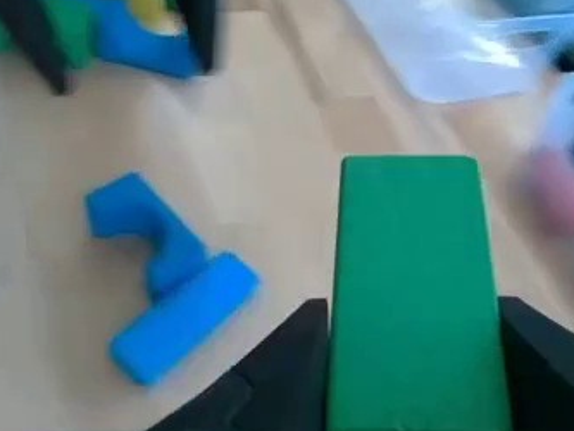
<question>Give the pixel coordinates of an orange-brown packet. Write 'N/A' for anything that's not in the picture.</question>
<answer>N/A</answer>
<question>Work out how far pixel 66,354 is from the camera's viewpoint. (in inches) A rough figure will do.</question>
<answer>Around 11 inches.</answer>
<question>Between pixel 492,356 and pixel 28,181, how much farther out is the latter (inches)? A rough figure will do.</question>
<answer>About 9 inches.</answer>
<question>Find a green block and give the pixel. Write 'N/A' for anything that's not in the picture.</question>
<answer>405,319</answer>
